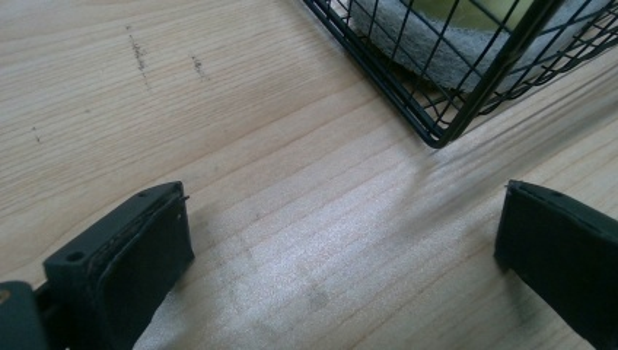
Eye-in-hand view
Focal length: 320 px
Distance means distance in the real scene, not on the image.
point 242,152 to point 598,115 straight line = 0.135 meters
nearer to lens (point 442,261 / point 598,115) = Point 442,261
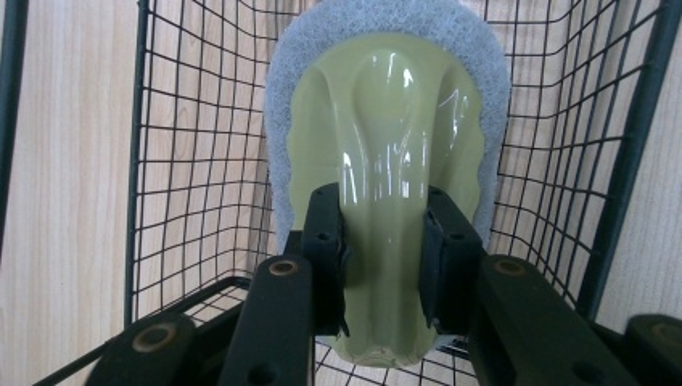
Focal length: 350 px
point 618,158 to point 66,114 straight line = 0.314 meters
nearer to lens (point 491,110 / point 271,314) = Point 271,314
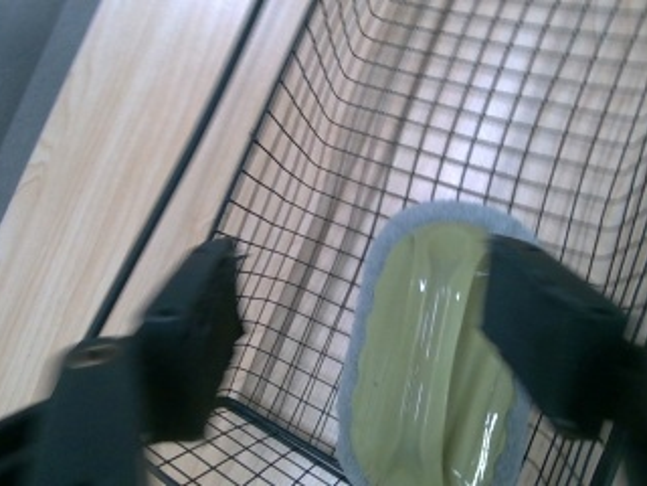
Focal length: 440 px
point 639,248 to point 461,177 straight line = 0.082 meters
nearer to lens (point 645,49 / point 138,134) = Point 645,49
